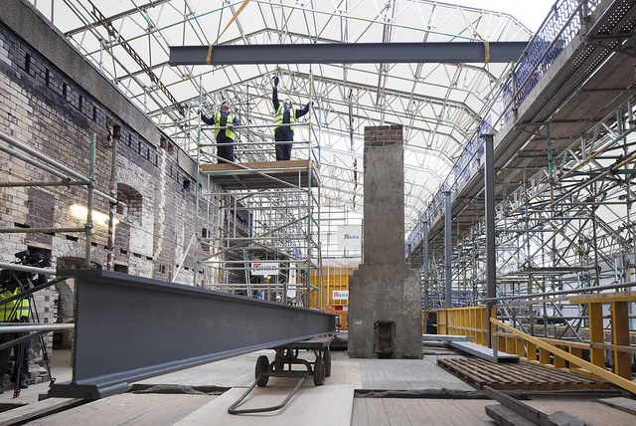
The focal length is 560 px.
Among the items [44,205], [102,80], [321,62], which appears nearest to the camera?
[44,205]

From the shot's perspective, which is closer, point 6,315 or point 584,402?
point 584,402

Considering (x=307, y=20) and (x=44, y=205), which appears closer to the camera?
(x=44, y=205)

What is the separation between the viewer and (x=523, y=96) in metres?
12.1

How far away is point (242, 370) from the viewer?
906 centimetres

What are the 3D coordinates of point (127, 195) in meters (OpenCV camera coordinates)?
(-4.44, -0.41, 13.12)

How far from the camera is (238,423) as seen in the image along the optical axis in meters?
5.28

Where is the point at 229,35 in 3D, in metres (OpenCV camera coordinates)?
(-3.37, -6.73, 21.33)

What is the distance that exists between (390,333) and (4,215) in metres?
7.11

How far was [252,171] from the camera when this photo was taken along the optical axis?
35.7 feet

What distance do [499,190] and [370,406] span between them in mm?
13752

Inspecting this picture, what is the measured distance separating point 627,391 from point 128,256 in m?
9.93

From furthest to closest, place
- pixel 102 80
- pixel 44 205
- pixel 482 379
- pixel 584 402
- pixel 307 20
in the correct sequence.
pixel 307 20 > pixel 102 80 > pixel 44 205 > pixel 482 379 > pixel 584 402

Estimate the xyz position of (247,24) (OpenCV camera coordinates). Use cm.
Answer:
(-259, -697, 2083)

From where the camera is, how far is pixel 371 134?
11.8 m

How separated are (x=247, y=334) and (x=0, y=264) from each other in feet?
6.13

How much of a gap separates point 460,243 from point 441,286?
9.70ft

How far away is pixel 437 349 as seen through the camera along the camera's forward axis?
527 inches

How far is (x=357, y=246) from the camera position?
1394 inches

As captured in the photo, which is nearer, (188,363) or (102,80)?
(188,363)

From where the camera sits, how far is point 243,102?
89.4 feet

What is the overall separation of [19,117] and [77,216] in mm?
2216

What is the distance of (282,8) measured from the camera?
65.6ft
